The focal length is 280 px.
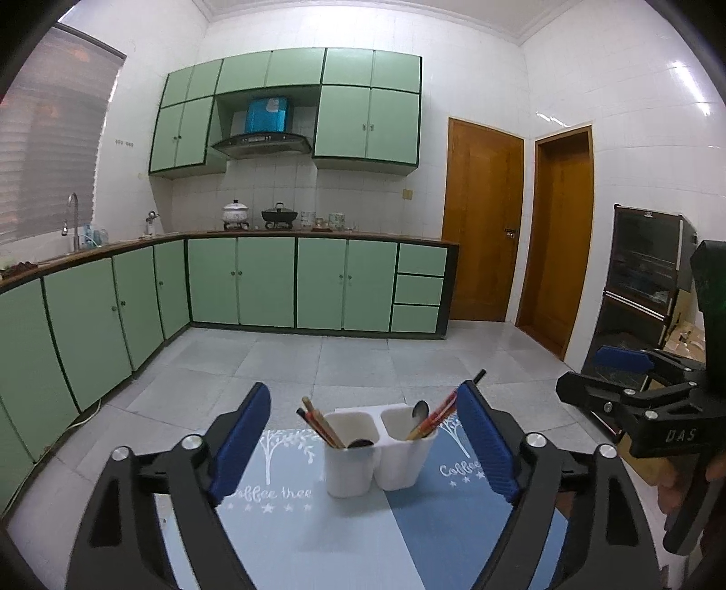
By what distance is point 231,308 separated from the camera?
6.727ft

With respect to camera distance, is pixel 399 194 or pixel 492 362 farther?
pixel 399 194

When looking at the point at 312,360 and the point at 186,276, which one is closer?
the point at 312,360

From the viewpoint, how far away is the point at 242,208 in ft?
6.673

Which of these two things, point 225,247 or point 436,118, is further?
point 436,118

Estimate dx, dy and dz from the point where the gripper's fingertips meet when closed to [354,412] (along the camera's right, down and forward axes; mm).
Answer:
(-12, 110, 238)

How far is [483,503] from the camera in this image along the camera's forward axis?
32.3cm

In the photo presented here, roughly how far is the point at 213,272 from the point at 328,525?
82.12 inches

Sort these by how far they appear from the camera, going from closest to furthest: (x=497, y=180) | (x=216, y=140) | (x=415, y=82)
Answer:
1. (x=415, y=82)
2. (x=216, y=140)
3. (x=497, y=180)

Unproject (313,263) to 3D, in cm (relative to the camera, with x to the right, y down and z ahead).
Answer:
(-36.0, -32.6, 198.2)

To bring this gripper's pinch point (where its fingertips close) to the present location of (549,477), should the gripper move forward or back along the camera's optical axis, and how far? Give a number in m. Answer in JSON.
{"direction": "back", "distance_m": 0.069}

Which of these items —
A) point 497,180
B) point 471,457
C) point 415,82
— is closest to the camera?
point 471,457

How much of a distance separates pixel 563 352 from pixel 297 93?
3123 mm

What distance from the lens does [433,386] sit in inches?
62.10

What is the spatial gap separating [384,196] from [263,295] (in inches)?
53.42

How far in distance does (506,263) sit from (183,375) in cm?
299.4

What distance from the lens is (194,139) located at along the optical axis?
1.675 meters

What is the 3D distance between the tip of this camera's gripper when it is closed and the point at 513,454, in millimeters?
77

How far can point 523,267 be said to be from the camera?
2.541 meters

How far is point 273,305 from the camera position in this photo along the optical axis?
206.5cm

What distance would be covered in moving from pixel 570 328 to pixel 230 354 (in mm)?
2651

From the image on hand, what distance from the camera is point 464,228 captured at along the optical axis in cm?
248.2

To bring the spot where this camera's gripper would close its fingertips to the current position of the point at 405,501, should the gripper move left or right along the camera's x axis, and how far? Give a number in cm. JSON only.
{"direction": "right", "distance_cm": 6.4}

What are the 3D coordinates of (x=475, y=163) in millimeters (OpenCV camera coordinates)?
(1090, -1417, 2284)

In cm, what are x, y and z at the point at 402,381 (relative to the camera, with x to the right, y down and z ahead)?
(23.7, 43.4, 162.3)

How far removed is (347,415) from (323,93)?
2231 mm

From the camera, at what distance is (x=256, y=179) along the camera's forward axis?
2.236 metres
